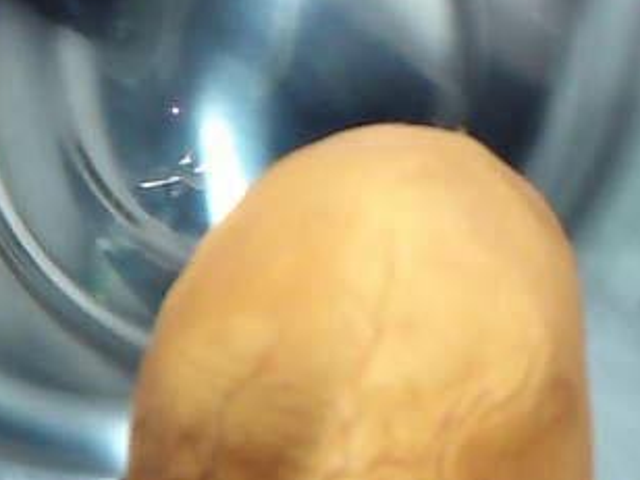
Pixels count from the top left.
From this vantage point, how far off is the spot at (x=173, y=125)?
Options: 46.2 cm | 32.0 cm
32.0 cm
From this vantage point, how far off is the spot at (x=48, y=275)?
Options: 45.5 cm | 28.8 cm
28.8 cm
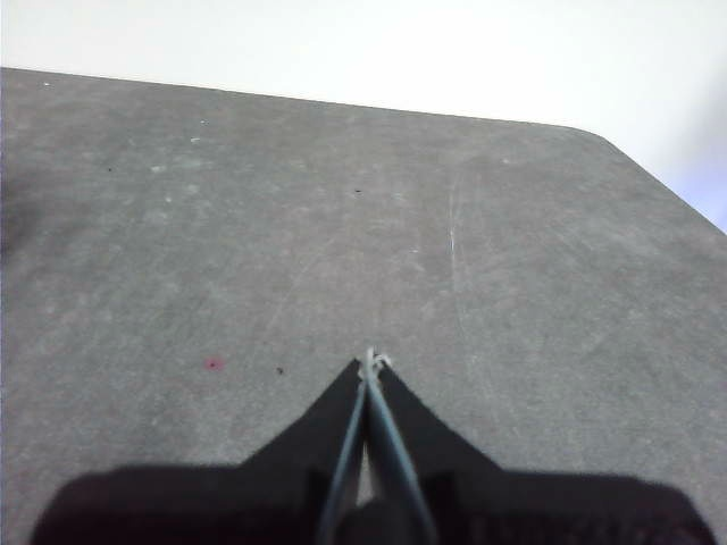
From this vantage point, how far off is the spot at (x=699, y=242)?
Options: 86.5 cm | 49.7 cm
49.7 cm
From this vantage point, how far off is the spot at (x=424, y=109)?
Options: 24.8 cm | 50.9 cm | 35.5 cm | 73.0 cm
73.0 cm
